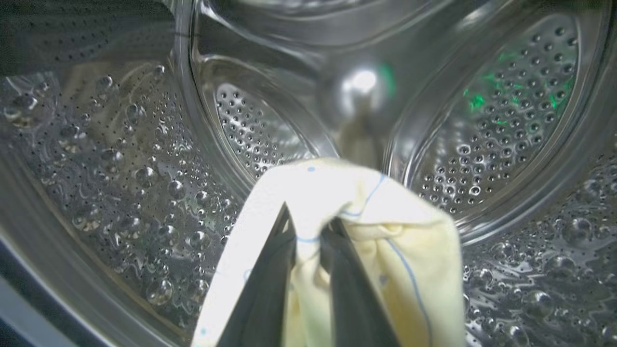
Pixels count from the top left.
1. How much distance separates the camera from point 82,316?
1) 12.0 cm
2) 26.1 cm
1
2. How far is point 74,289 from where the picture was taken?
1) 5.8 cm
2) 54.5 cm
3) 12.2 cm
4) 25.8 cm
3
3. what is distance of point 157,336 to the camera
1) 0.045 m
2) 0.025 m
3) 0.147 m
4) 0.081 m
3
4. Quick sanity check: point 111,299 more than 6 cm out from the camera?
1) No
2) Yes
2
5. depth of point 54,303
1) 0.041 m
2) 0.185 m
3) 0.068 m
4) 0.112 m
4
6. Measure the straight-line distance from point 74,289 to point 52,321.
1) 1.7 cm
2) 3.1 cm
1
